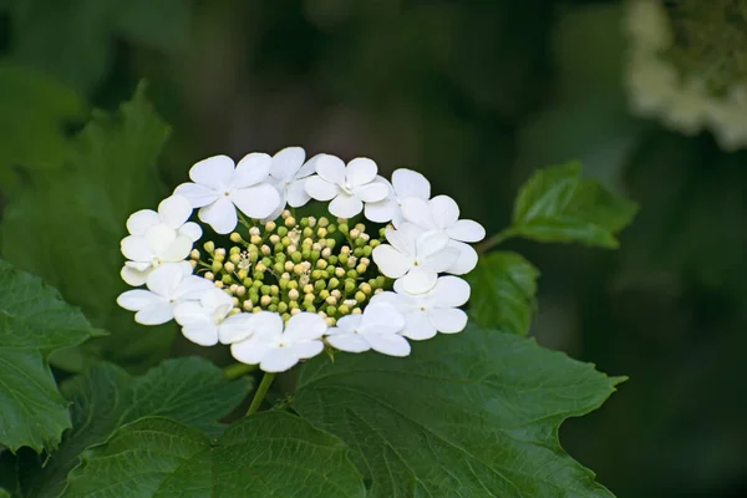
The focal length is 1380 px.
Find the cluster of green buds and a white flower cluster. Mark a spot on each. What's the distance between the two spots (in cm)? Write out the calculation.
Cluster of green buds: at (295, 268), depth ≈ 29.5 cm
White flower cluster: at (267, 199), depth ≈ 30.2 cm
Difference in the image plane ≈ 1.6 cm
Depth difference = 30.2 − 29.5 = 0.7 cm
Straight-line distance = √(difference in the image plane² + depth difference²) = √(1.6² + 0.7²) = 1.7 cm
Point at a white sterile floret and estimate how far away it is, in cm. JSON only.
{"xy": [230, 189], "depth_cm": 30.4}
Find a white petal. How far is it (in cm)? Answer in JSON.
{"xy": [257, 199], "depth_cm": 30.3}
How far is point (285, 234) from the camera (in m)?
0.306
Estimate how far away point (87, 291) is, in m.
0.364
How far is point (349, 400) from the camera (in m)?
0.306
